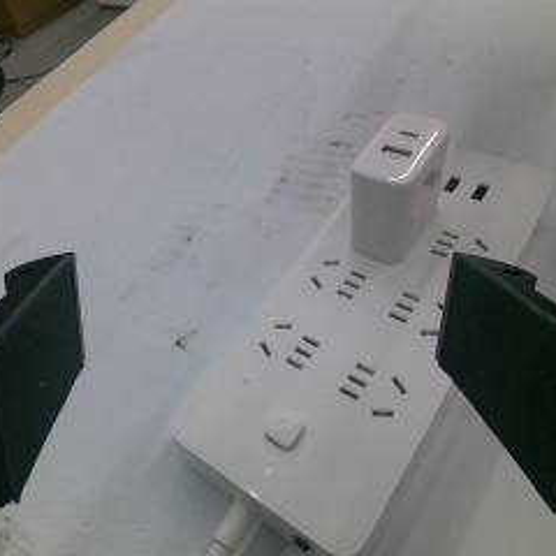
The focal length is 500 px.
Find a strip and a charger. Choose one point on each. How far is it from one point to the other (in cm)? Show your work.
Strip: at (350, 348), depth: about 21.1 cm
Charger: at (399, 188), depth: about 20.7 cm
Offset in the image plane: about 6.9 cm
Depth offset = 21.1 - 20.7 = 0.4 cm
Total distance = sqrt(offset in the image plane^2 + depth offset^2) = sqrt(6.9^2 + 0.4^2) = 6.9 cm
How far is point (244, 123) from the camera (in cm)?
38.2
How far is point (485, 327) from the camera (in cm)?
9.3
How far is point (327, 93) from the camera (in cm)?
38.7
